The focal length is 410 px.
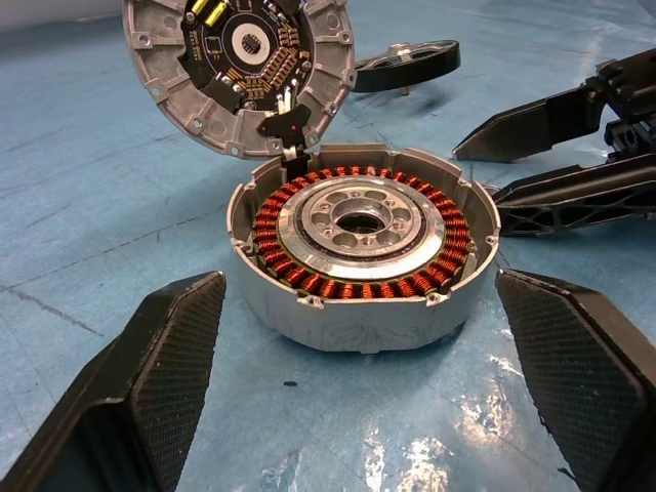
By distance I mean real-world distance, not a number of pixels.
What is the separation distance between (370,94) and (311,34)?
0.143 metres

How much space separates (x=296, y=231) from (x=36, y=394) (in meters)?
0.098

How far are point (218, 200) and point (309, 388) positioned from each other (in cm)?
11.4

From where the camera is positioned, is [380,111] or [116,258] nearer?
[116,258]

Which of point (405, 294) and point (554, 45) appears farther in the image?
point (554, 45)

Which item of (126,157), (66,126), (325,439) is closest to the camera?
(325,439)

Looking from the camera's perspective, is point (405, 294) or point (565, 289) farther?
point (405, 294)

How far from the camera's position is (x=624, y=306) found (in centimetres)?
15.2

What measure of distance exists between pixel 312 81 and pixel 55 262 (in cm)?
13.4

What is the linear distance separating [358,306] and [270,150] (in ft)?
0.282

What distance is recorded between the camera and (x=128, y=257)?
0.565ft

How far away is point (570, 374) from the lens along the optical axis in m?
0.075

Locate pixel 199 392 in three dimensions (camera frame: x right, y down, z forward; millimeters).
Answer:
(-26, 30, 84)

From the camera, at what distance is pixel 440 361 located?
5.32 inches

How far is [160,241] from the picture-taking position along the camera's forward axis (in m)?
0.180

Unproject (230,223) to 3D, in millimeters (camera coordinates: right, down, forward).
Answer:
(-32, -8, 137)

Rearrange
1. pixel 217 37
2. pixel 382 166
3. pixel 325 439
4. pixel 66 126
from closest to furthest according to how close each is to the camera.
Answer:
pixel 325 439 < pixel 217 37 < pixel 382 166 < pixel 66 126

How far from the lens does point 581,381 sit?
0.071 meters

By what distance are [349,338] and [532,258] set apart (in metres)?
0.098

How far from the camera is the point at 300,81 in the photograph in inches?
6.84

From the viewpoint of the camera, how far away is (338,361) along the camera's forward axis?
135 mm

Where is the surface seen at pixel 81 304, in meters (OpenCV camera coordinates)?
(-0.093, 0.022, 0.153)

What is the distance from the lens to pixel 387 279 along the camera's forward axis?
0.127 metres
